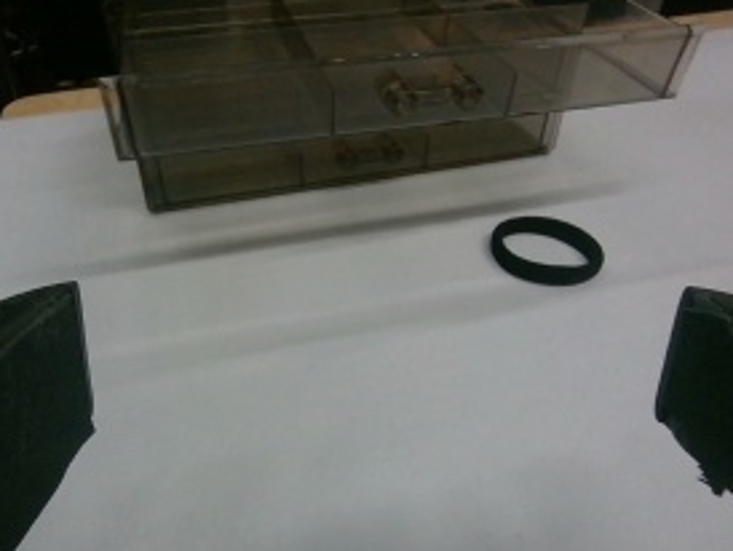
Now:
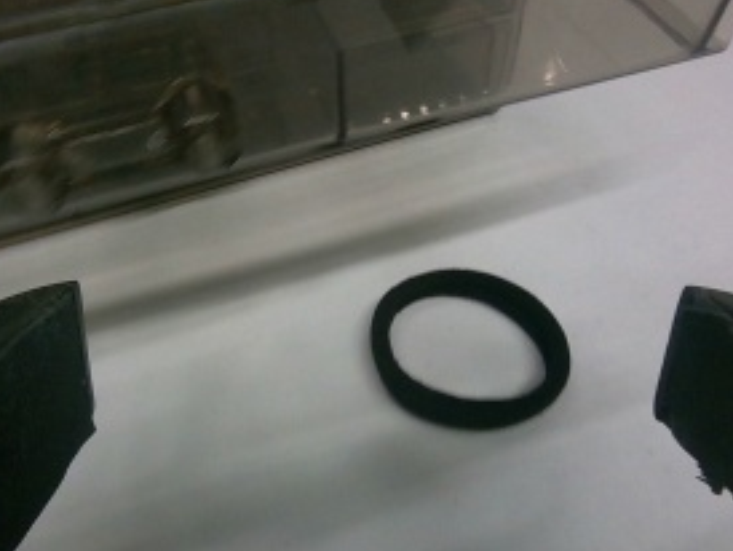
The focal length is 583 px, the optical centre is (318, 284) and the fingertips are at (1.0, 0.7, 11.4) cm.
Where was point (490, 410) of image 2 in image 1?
[560, 274]
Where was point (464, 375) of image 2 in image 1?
[545, 258]
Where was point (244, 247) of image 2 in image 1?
[404, 206]
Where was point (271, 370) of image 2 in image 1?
[433, 256]
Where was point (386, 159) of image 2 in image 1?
[484, 172]
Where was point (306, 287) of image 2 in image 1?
[447, 224]
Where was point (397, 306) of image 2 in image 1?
[503, 232]
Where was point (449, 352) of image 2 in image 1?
[536, 250]
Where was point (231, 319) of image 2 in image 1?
[404, 236]
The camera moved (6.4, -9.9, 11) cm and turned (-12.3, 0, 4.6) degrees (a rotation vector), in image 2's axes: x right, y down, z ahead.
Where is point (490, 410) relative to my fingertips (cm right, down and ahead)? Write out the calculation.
Match in image 1: (560, 274)
Lens distortion: small
Corrected for the turn = (560, 274) rotated by (12.3, 0, -4.6) degrees = (561, 126)
Disparity in y = 126 - 410 = -284 px
Pixels from centre = 126 - 284 = -158 px
Depth = (focal length * move down - pixels from centre * move ahead) / disparity = (583 * (-9.9) - (-158) * 11) / (-284) = (-5771.7 - (-1738)) / (-284) = -4033.7 / (-284) = 14.2 cm
Right of the camera = (x - centre x) * depth / focal length = (490 - 318) * 14.2 / 583 = 4.2 cm
Down from the camera = (y - centre y) * depth / focal length = (410 - 284) * 14.2 / 583 = 3.1 cm
From the fingertips = (right, down, depth) - fingertips = (4.2, 3.1, 14.2) - (1.0, 0.7, 11.4) = (3.2, 2.4, 2.8) cm
Would closing now pinch that exact spot? no
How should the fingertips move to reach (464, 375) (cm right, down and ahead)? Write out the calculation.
Match in image 1: (545, 258)
Lens distortion: small
Corrected for the turn = (545, 258) rotated by (12.3, 0, -4.6) degrees = (545, 110)
Disparity in y = 110 - 375 = -265 px
Pixels from centre = 110 - 284 = -174 px
Depth = (focal length * move down - pixels from centre * move ahead) / disparity = (583 * (-9.9) - (-174) * 11) / (-265) = (-5771.7 - (-1914)) / (-265) = -3857.7 / (-265) = 14.6 cm
Right of the camera = (x - centre x) * depth / focal length = (464 - 318) * 14.6 / 583 = 3.7 cm
Down from the camera = (y - centre y) * depth / focal length = (375 - 284) * 14.6 / 583 = 2.3 cm
From the fingertips = (right, down, depth) - fingertips = (3.7, 2.3, 14.6) - (1.0, 0.7, 11.4) = (2.7, 1.6, 3.2) cm
Would closing now pinch that exact spot? no
